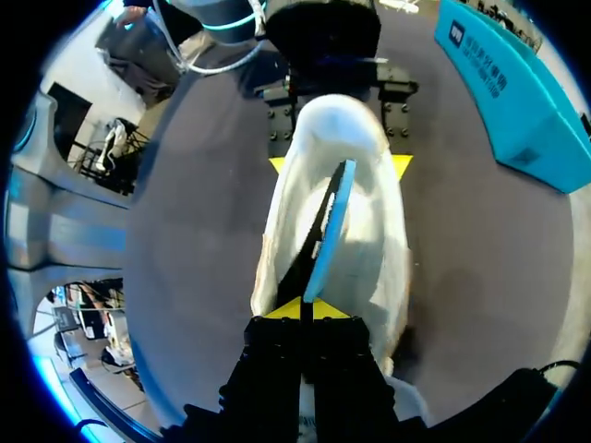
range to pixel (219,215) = 9in
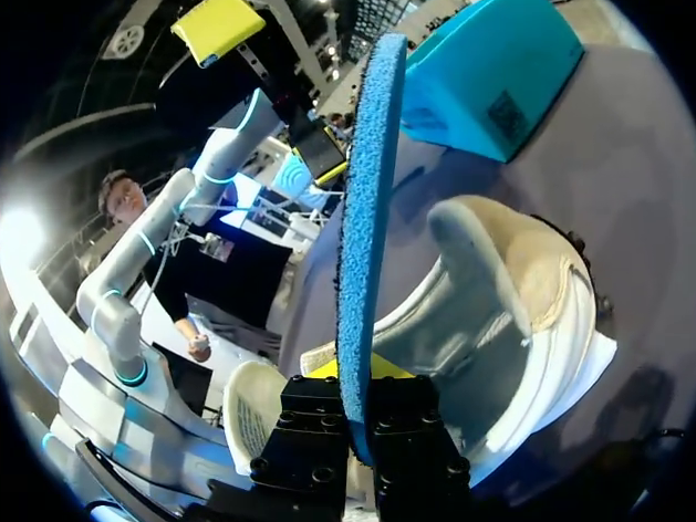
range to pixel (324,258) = 26in
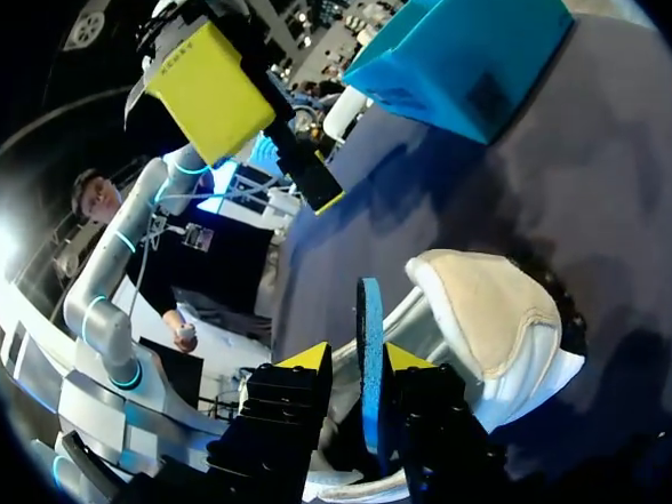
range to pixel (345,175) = 23in
